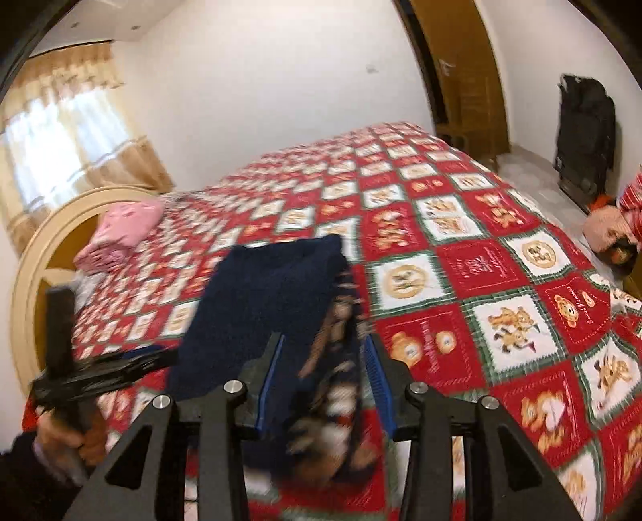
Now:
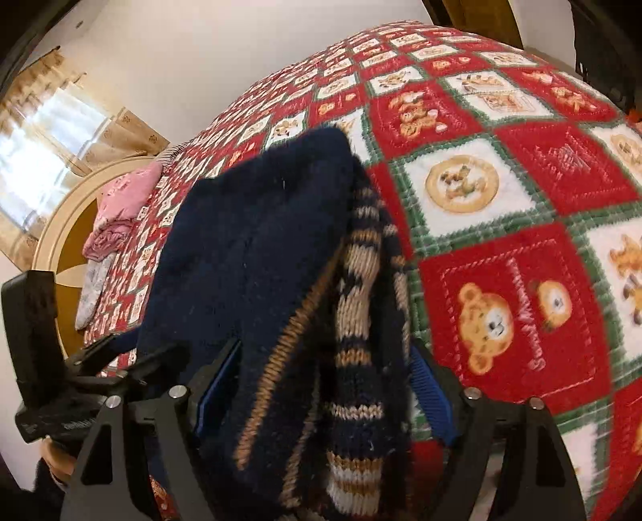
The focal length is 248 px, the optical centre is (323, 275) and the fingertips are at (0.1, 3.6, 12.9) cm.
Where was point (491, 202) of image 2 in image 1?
[419, 292]
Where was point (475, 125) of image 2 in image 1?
[424, 244]
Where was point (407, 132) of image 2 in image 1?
[381, 244]
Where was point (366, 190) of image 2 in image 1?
[349, 275]
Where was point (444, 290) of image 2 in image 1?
[385, 335]
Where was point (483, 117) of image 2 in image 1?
[431, 238]
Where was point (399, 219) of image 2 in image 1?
[365, 296]
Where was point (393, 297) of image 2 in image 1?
[356, 333]
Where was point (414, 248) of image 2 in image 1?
[370, 314]
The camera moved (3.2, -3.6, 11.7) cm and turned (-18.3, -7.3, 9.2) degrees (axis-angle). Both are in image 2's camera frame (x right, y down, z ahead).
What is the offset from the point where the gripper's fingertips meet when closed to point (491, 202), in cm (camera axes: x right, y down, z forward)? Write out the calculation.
Match in image 1: (419, 292)
Lens distortion: too large to triangulate
Depth ≈ 11.7 cm
Right of the camera ≈ 10.0 cm
Down from the camera ≈ -4.4 cm
From the fingertips = (right, down, depth) - fingertips = (10.0, -4.4, 11.7) - (0.1, 3.6, 12.9) = (9.9, -8.0, -1.2) cm
Is that point where the fingertips would close? no
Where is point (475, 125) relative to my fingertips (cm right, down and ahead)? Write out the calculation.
Match in image 1: (424, 244)
Lens distortion: too large to triangulate
Depth ≈ 14.7 cm
Right of the camera ≈ 12.6 cm
Down from the camera ≈ -12.5 cm
From the fingertips = (right, down, depth) - fingertips = (12.6, -12.5, 14.7) - (0.1, 3.6, 12.9) = (12.5, -16.1, 1.8) cm
Is that point where the fingertips would close? no
